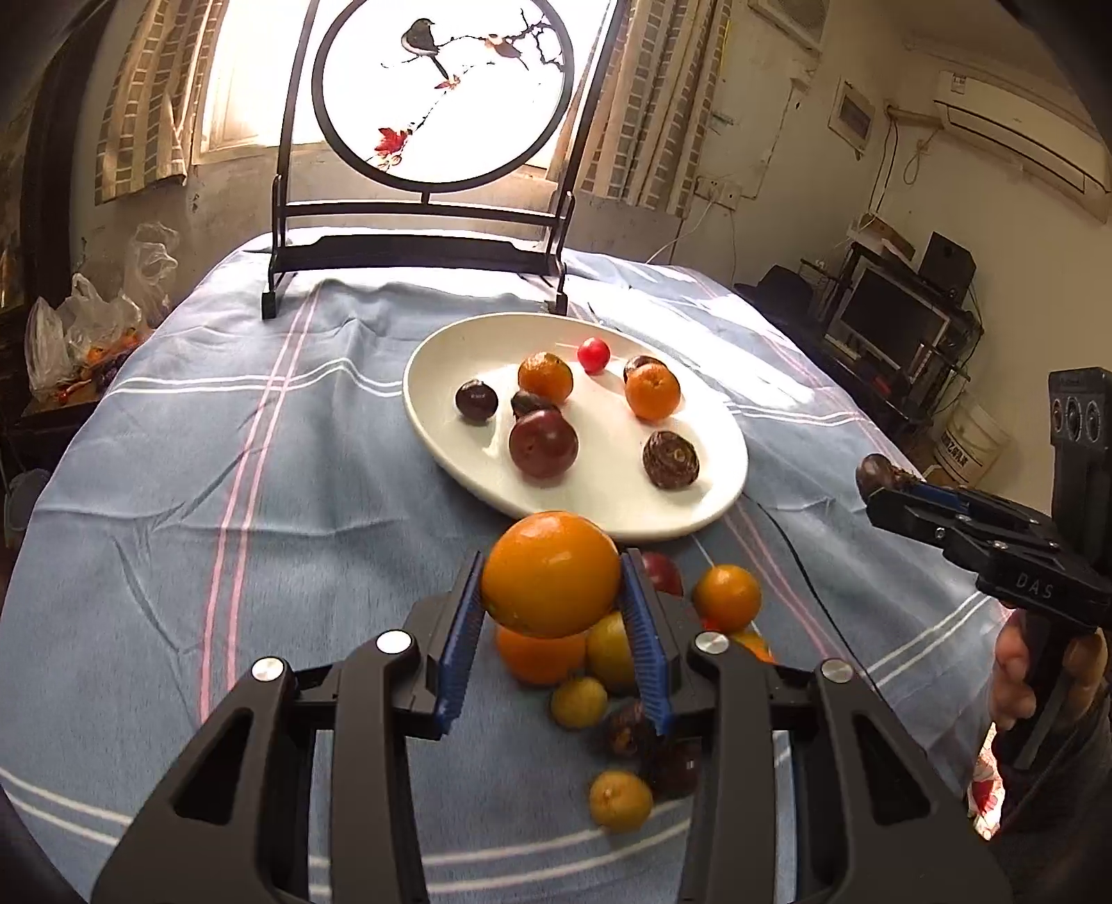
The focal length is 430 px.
Of the two, the orange located at x=554, y=572 and the white plate, the farther is the white plate.
Width-wise, the orange located at x=554, y=572 comes in at four centimetres.
